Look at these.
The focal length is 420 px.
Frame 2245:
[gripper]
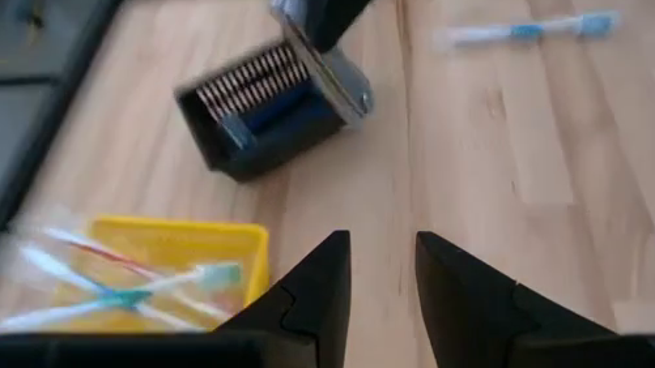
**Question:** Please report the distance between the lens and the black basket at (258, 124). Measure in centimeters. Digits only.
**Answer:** 42.4

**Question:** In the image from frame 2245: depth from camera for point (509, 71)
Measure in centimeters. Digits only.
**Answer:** 41.4

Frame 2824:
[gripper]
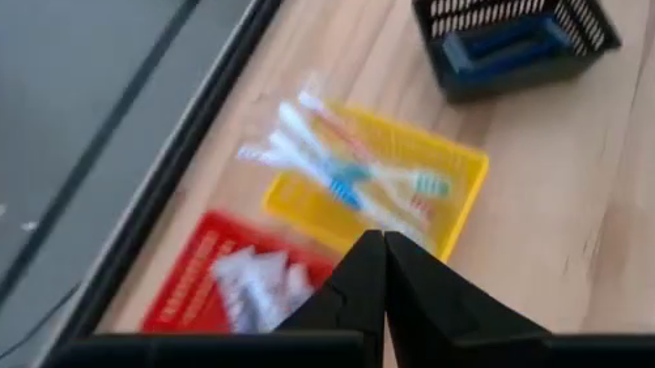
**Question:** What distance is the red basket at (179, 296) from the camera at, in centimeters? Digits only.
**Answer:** 35.5

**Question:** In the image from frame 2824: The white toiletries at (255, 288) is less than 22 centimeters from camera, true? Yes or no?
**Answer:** No.

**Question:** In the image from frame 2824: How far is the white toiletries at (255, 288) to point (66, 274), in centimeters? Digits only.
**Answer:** 138.7

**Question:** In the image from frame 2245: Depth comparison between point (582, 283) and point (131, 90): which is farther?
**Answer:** point (131, 90)

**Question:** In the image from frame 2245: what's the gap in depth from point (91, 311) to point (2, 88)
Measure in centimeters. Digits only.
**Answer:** 177.1

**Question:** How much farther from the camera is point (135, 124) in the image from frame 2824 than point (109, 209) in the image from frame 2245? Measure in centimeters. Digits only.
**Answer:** 123.2

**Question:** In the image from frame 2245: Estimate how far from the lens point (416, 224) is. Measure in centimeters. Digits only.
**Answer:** 34.9

